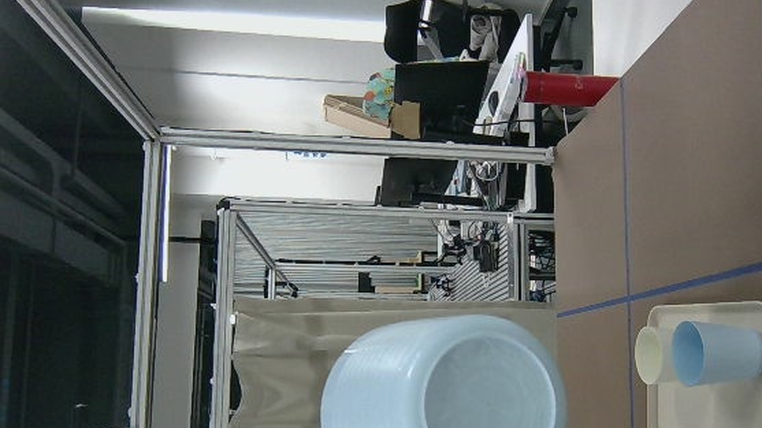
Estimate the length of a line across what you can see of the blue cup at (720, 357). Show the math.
Real span ~ 6.3 cm
Endpoints: (718, 325), (722, 381)
Apparent span = sqrt((722 - 718)**2 + (381 - 325)**2) = 56 px
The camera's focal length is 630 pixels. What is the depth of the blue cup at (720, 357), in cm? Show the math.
Distance = focal length * real span / apparent span = 630 * 6.3 / 56 = 70.9 cm
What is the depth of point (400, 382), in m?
0.234
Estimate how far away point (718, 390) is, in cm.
81.1
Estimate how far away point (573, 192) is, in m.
1.379
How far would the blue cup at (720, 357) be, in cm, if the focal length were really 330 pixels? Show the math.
Distance = focal length * real span / apparent span = 330 * 6.3 / 56 = 37.1 cm
